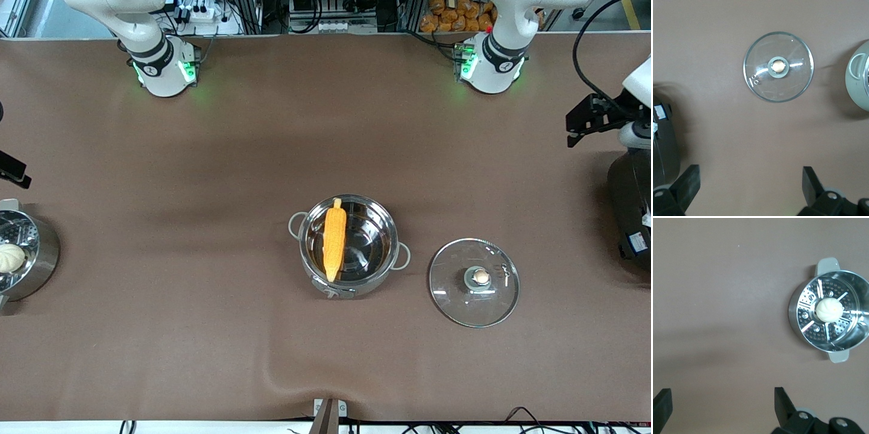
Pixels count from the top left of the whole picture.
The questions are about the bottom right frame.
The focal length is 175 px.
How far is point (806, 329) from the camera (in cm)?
57.5
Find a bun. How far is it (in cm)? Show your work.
Location: (829, 309)
Opposite edges: (820, 301), (838, 319)
Span in the image = √((838 − 820)² + (319 − 301)²) = 25 px
Physical span ≈ 7.8 cm
Depth = focal length × physical span ÷ span in the image = 175 × 7.8 ÷ 25 = 54.6 cm
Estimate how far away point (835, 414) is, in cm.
61.9
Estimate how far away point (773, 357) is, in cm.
59.0
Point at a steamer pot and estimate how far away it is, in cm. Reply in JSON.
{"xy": [849, 333], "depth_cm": 56.8}
